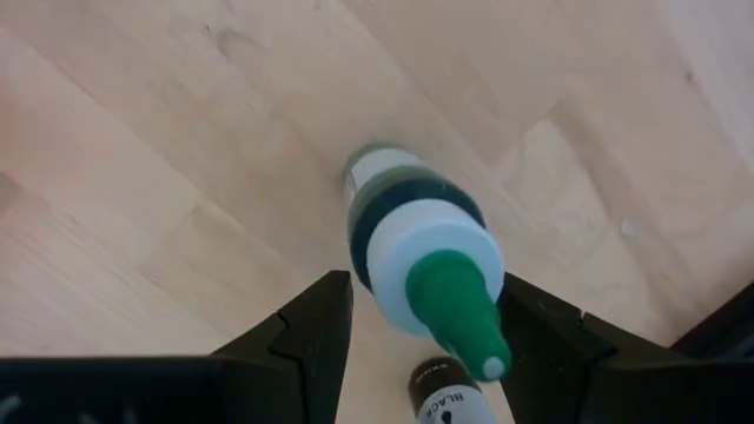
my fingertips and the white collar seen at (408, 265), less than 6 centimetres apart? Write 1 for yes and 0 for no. 1
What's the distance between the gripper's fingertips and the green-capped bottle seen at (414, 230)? 3.6 centimetres.
